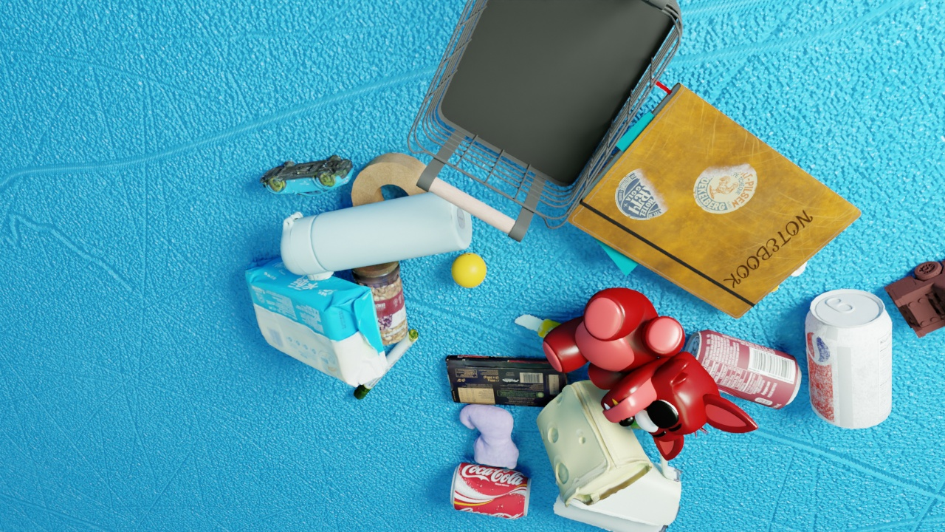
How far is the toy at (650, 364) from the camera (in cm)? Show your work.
Opposite edges: (599, 292), (748, 432)
Actual span ≈ 21.8 cm
Apparent span = √((748 − 599)² + (432 − 292)²) = 204 px
Focal length ≈ 680 px
Distance = focal length × actual span / apparent span = 680 × 21.8 / 204 = 72.7 cm
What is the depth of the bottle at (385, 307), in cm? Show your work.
Opposite edges: (375, 265), (389, 345)
Actual span ≈ 9.7 cm
Apparent span = √((389 − 375)² + (345 − 265)²) = 81 px
Distance = focal length × actual span / apparent span = 680 × 9.7 / 81 = 81.4 cm
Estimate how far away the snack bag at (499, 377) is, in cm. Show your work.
Opposite edges: (448, 377), (566, 383)
Actual span ≈ 15.1 cm
Apparent span = √((566 − 448)² + (383 − 377)²) = 118 px
Distance = focal length × actual span / apparent span = 680 × 15.1 / 118 = 87.0 cm
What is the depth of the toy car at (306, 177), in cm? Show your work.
Opposite edges: (260, 180), (352, 168)
Actual span ≈ 10.3 cm
Apparent span = √((352 − 260)² + (180 − 168)²) = 93 px
Distance = focal length × actual span / apparent span = 680 × 10.3 / 93 = 75.3 cm
